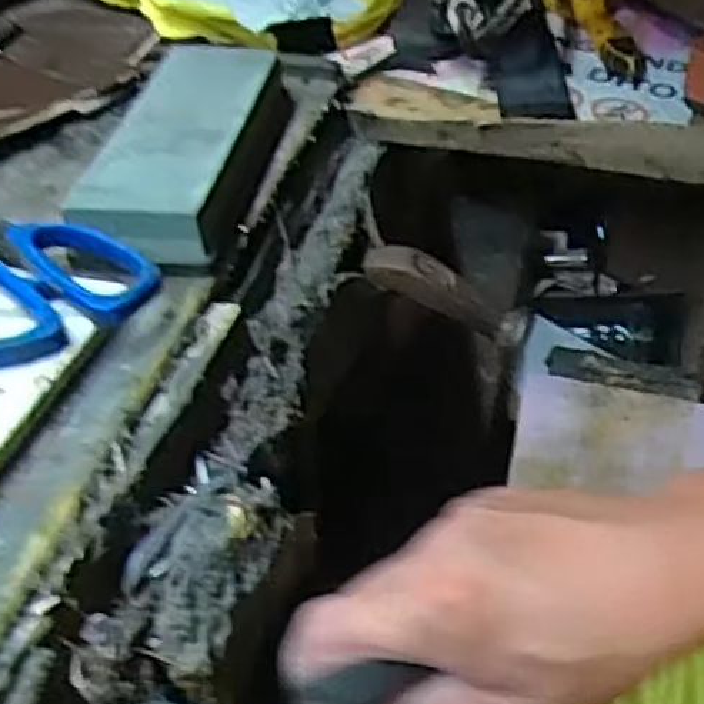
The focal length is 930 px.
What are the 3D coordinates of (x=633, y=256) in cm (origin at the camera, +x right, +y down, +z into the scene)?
(25.3, -8.6, 82.6)

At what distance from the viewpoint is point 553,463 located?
2.479 feet

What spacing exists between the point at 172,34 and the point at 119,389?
29.2 centimetres

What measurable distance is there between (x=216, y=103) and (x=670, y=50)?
0.350 m

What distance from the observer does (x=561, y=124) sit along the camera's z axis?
576 mm

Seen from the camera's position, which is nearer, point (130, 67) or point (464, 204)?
point (130, 67)

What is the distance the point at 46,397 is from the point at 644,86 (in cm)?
45.4

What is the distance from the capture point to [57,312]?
404 millimetres

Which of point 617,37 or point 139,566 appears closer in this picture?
point 139,566

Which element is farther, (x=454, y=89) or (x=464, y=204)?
(x=464, y=204)

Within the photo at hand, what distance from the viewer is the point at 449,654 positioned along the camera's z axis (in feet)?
0.893

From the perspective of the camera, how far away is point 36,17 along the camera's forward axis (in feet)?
1.949

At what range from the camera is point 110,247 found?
1.390ft

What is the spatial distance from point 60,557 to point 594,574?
17.7 cm

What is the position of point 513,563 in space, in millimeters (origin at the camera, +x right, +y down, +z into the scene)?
(50, 65, 277)

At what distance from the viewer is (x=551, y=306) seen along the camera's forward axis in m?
0.779

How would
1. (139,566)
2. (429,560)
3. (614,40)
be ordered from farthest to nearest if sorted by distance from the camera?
(614,40) > (139,566) > (429,560)

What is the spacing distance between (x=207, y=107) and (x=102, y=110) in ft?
0.313

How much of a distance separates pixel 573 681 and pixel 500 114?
401mm

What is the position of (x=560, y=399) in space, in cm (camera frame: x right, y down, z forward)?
(16.9, 3.8, 74.0)

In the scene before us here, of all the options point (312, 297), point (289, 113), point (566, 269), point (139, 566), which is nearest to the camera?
point (139, 566)

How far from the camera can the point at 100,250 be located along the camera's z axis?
43.1 centimetres

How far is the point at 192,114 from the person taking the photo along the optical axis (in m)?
0.493
